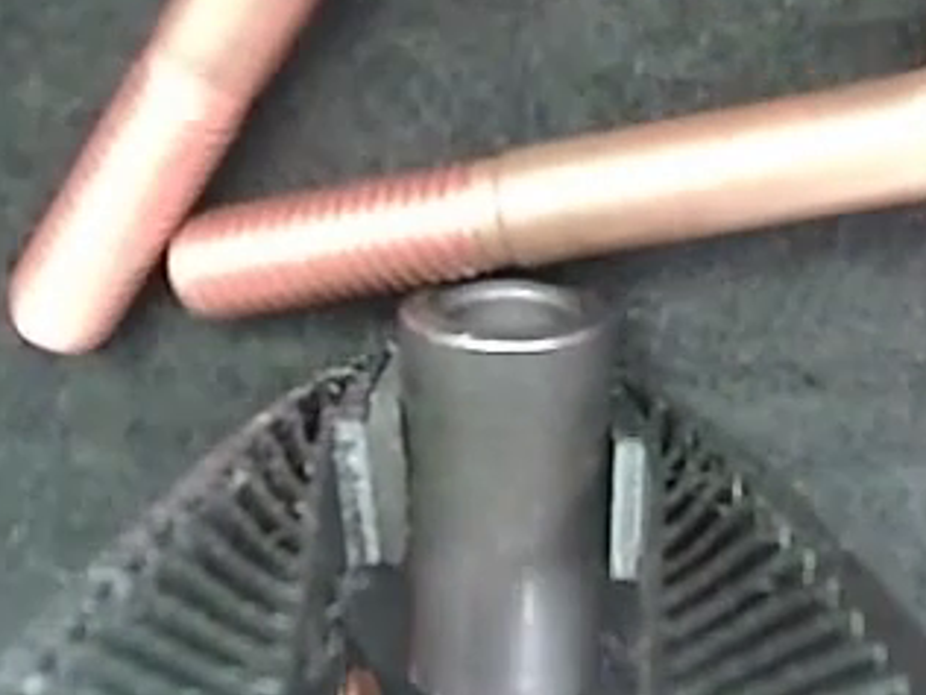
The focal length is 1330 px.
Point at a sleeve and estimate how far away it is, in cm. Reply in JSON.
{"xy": [496, 538], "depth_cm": 11.2}
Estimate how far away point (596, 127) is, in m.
0.12
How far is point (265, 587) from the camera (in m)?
0.10
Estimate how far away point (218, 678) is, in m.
0.09
